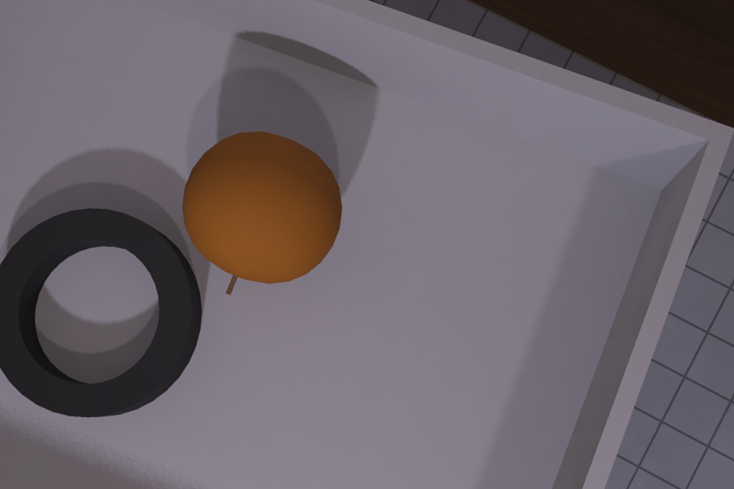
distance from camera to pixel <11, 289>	60.5 centimetres
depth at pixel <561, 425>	59.6 centimetres
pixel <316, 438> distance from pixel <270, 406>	3.1 centimetres
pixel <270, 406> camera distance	60.9 centimetres
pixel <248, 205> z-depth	54.2 centimetres
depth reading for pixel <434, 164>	62.0 centimetres
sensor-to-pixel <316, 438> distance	60.5 centimetres
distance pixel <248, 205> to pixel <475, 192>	13.7 centimetres
